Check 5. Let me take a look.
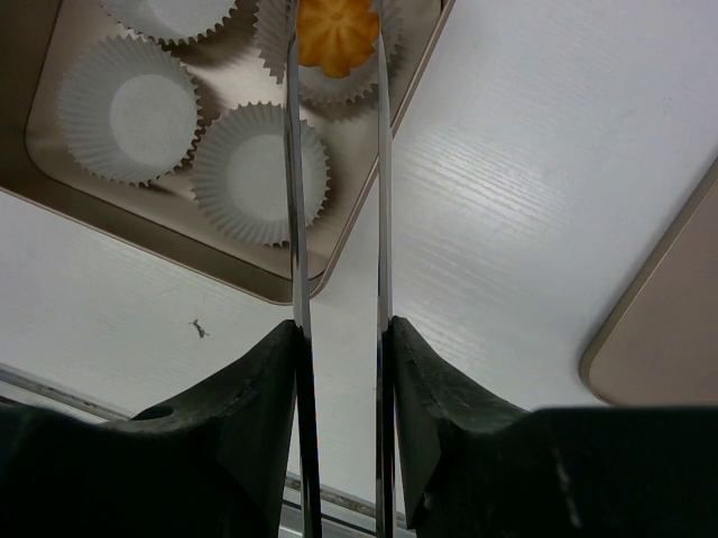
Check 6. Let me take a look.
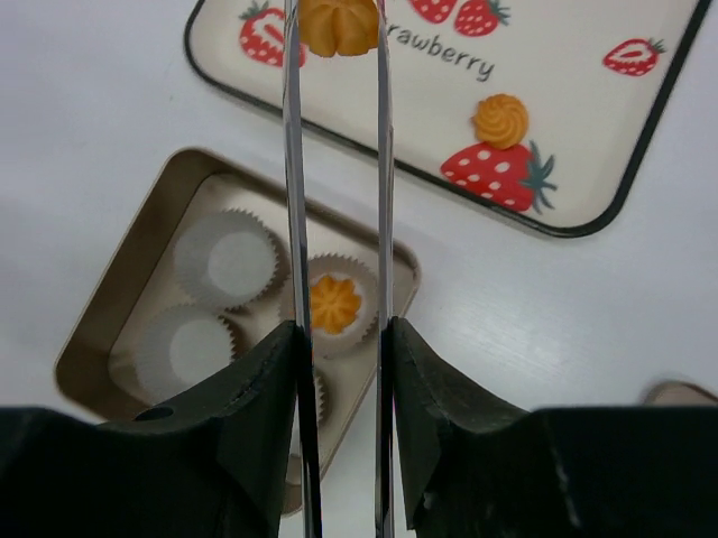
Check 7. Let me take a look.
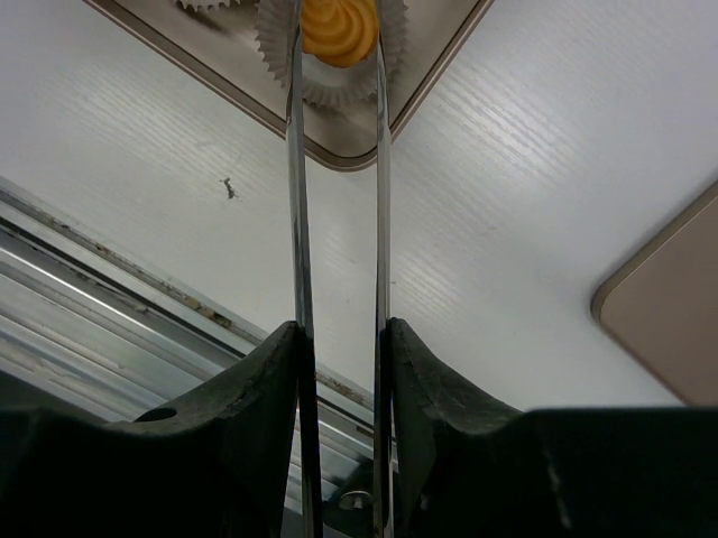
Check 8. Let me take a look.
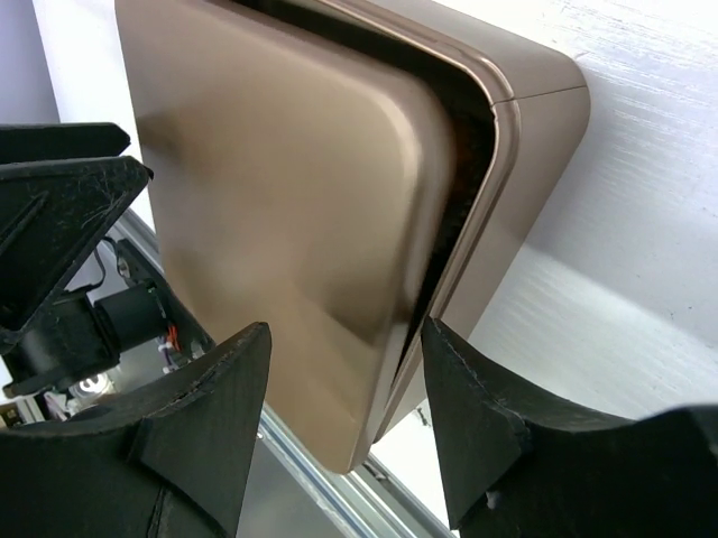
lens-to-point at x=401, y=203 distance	11.1 centimetres.
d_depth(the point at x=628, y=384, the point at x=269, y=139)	2.7 centimetres.
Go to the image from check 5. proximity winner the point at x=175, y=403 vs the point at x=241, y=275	The point at x=175, y=403.
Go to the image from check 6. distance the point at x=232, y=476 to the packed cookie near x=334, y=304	24.6 centimetres.
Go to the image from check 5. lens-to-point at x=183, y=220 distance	25.3 centimetres.
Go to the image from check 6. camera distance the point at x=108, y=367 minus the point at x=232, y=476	26.3 centimetres.
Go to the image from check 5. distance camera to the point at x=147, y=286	26.3 centimetres.
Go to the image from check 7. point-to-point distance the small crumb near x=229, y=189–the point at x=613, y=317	25.4 centimetres.
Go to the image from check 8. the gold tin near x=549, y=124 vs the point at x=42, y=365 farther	The point at x=42, y=365.
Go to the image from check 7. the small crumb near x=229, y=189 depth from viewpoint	26.0 centimetres.
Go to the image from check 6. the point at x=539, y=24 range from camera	33.8 centimetres.
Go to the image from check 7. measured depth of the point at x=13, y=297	28.6 centimetres.
